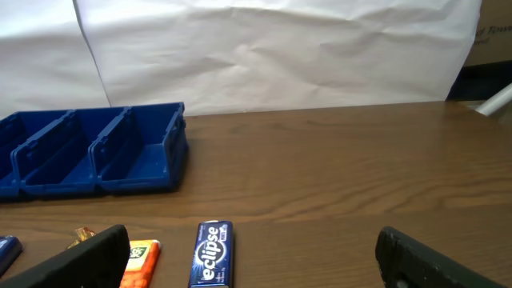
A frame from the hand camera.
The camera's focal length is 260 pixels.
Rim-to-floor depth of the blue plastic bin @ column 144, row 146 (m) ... 0.078
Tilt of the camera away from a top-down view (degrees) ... 60
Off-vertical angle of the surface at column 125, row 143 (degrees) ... 3
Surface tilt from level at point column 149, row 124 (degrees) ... 89
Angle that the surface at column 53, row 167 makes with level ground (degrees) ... 87
